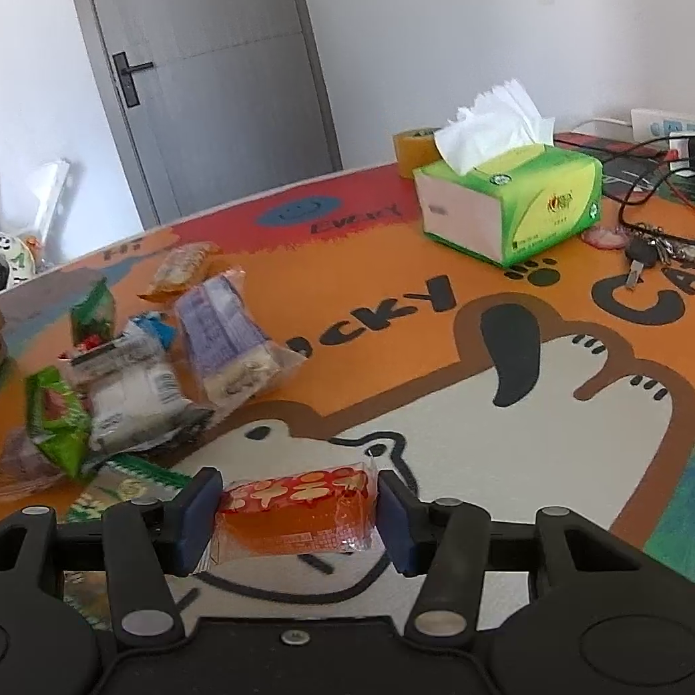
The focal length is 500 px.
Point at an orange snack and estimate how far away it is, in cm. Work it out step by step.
Pixel: (298, 508)
Opposite edges: (290, 475), (297, 555)
Apparent size = √((297 - 290)² + (555 - 475)²) = 80 px
Physical size ≈ 2.1 cm
Distance from the camera = focal length · physical size / apparent size = 500 · 2.1 / 80 = 13.1 cm
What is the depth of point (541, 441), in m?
0.20
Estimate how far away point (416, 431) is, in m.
0.22
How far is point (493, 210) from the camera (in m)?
0.31
